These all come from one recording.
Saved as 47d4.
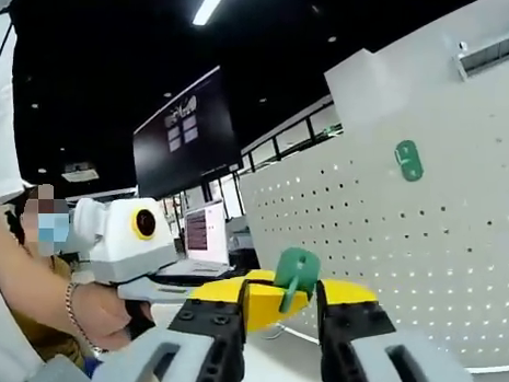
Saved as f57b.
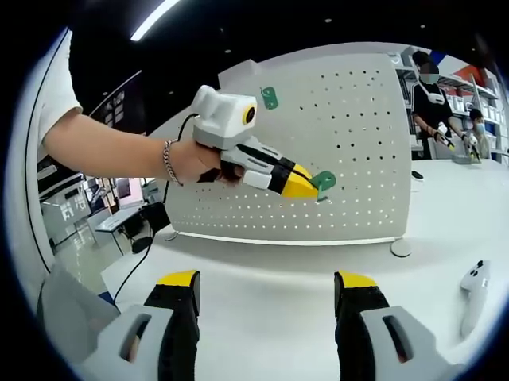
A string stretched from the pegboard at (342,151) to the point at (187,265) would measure 17.0 inches.
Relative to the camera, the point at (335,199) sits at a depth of 11.7 inches.
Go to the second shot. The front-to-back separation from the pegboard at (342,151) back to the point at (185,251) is 6.8 inches.
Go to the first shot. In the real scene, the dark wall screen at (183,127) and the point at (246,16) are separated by 75.7 inches, point to point.
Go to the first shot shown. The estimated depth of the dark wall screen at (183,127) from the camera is 30.6 inches.
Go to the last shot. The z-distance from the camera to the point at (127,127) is 21.4 inches.
